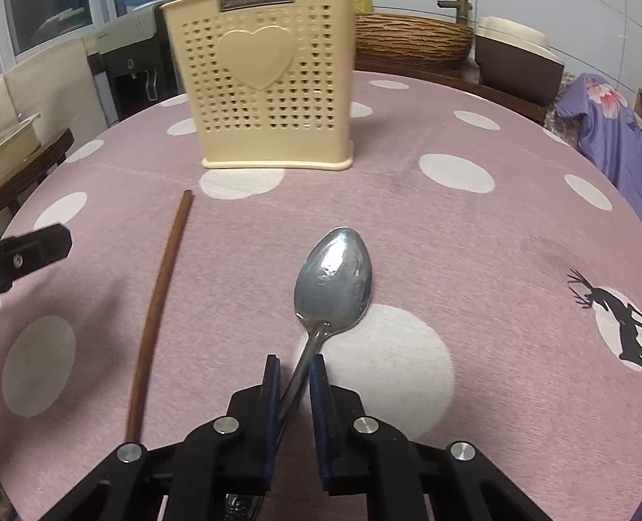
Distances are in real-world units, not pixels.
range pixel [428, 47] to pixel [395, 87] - 33 centimetres
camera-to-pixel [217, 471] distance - 6 centimetres
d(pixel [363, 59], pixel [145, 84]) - 65 centimetres
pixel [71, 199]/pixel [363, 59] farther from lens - pixel [363, 59]
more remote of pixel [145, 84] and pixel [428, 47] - pixel [145, 84]
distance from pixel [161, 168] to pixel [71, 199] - 11 centimetres
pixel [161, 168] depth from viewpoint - 27 centimetres
